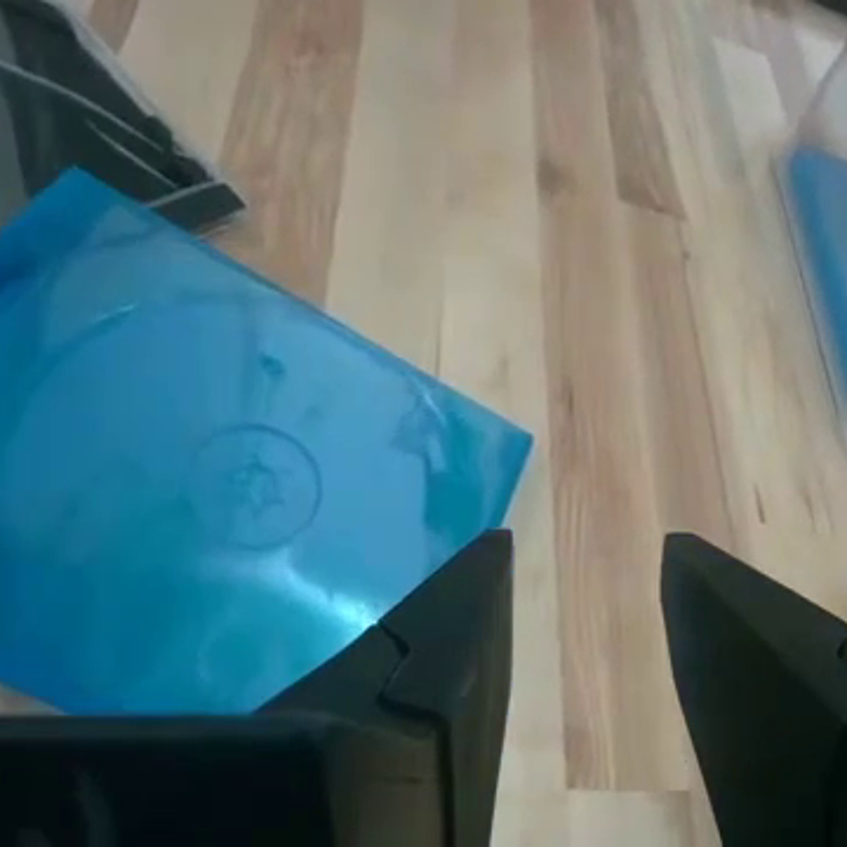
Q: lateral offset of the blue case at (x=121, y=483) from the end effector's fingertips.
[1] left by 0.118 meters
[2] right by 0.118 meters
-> 1
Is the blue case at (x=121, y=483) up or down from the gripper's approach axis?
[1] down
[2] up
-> 1
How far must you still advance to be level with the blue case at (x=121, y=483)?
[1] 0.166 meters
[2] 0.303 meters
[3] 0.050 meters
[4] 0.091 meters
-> 4
